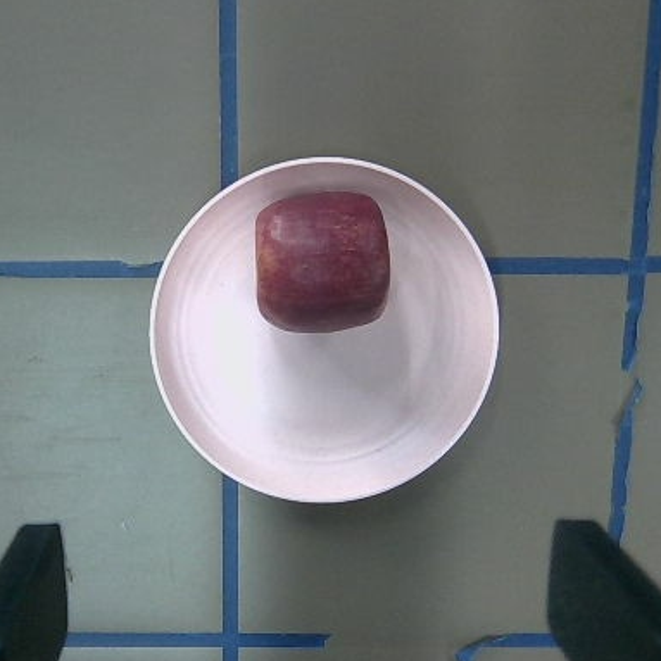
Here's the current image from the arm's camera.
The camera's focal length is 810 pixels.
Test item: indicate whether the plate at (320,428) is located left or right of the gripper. right
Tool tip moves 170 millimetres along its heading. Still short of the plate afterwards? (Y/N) Y
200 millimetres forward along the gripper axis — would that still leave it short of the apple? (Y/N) Y
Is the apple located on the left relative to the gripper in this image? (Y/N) N
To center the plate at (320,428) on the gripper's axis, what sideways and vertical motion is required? 25 millimetres right, 77 millimetres down
